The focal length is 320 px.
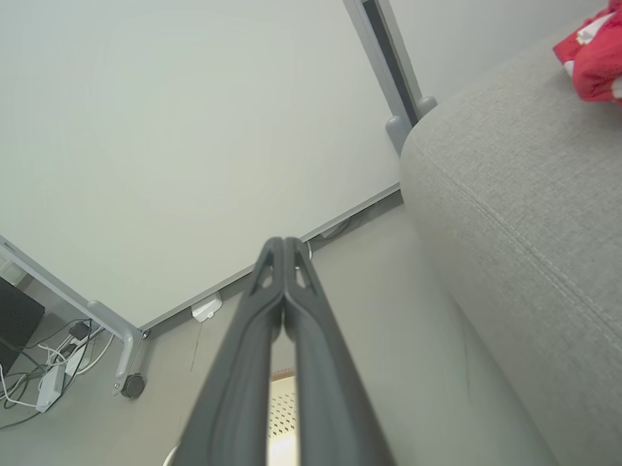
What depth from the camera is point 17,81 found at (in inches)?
21.87

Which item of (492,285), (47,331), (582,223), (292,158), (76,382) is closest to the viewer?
(582,223)

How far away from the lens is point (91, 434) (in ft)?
2.739

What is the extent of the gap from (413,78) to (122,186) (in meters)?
0.694

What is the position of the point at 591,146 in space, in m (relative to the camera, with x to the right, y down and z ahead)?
(0.203, -0.063, 0.236)

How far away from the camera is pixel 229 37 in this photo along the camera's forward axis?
584 millimetres

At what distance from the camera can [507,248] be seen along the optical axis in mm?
250

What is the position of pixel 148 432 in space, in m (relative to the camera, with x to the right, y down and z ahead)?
(-0.399, 0.491, 0.741)

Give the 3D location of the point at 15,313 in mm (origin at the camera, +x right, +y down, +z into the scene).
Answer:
(-1764, 484, 1714)

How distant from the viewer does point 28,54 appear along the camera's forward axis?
1.759 feet

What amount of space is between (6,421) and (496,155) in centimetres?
182.1

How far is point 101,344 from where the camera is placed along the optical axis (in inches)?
46.49

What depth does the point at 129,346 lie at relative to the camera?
35.85 inches

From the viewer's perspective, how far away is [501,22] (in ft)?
2.111

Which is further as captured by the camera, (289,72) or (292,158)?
(292,158)

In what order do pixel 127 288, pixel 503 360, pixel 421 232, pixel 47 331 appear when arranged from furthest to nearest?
pixel 47 331
pixel 127 288
pixel 421 232
pixel 503 360

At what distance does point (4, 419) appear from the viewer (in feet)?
3.777

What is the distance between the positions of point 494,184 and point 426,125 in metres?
0.174

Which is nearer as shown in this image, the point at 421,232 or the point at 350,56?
the point at 421,232

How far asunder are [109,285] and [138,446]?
1.380 feet

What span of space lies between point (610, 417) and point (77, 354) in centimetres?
154.2

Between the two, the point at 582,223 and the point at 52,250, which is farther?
the point at 52,250

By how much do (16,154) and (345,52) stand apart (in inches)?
28.97
